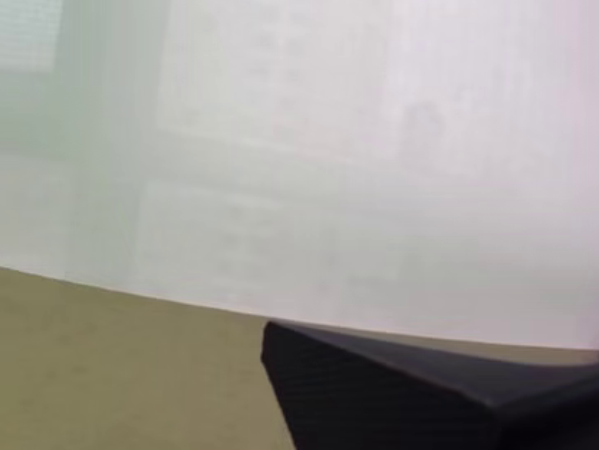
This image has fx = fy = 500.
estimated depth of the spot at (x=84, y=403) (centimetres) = 31.7
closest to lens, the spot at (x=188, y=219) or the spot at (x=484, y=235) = spot at (x=188, y=219)
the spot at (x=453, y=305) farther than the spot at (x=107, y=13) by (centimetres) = 18.6
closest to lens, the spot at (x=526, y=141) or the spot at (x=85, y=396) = spot at (x=85, y=396)
